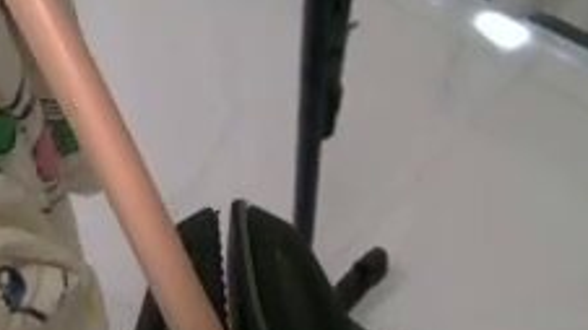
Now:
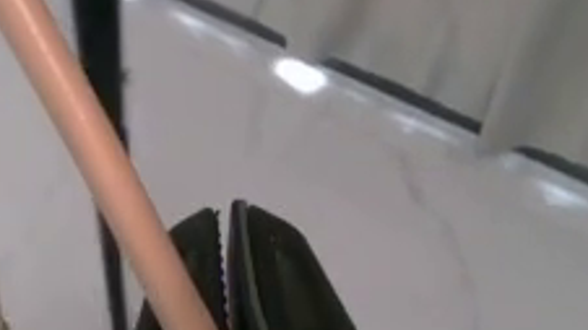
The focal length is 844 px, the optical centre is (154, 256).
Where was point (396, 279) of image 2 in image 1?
out of view
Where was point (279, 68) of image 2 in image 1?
[479, 21]
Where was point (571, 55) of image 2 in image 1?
out of view
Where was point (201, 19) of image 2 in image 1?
out of view
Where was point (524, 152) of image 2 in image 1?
out of view
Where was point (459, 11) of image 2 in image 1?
out of view
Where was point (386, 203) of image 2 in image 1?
out of view
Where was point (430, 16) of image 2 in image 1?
out of view
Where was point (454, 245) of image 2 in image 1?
out of view
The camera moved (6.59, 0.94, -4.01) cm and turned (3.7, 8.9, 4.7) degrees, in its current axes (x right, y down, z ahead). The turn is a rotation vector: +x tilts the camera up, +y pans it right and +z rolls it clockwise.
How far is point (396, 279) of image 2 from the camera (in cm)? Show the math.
Same point in image 1: out of view, so can't triangulate
Estimated depth ≈ 138.3 cm
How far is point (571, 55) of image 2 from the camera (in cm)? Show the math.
Same point in image 1: out of view, so can't triangulate
Estimated depth ≈ 137.2 cm
